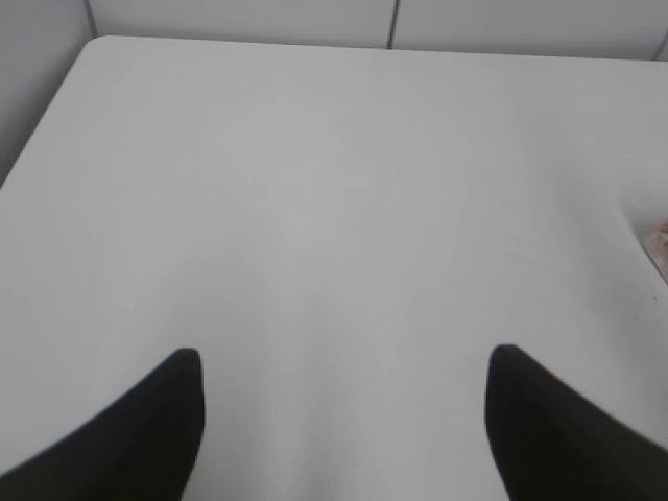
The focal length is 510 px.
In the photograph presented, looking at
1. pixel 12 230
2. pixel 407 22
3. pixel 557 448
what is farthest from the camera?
pixel 407 22

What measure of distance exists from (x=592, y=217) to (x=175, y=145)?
0.415m

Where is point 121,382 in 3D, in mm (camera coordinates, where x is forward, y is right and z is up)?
(358, -147, -103)

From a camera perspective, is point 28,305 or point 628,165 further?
point 628,165

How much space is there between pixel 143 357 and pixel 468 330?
243 millimetres

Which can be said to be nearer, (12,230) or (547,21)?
(12,230)

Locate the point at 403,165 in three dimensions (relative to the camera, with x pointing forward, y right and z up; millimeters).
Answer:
(524, 71, 70)

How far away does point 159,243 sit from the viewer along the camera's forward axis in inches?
17.36

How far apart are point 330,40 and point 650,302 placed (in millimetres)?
489

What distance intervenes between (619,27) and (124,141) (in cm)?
63.9

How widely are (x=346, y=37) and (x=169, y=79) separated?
0.239m

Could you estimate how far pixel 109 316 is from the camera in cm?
39.2

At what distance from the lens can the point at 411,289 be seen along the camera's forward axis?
422 mm

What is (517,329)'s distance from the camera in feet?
1.321

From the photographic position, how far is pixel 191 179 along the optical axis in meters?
0.496

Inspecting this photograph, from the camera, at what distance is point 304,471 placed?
32.4cm

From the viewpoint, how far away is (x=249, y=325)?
1.288 ft

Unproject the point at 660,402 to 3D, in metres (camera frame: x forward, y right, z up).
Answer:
(0.368, 0.232, -0.120)

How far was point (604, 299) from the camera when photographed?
426mm

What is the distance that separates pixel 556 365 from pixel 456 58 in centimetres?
43.3

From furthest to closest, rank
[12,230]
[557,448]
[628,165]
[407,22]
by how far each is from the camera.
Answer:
1. [407,22]
2. [628,165]
3. [12,230]
4. [557,448]

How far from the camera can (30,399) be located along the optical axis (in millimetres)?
347
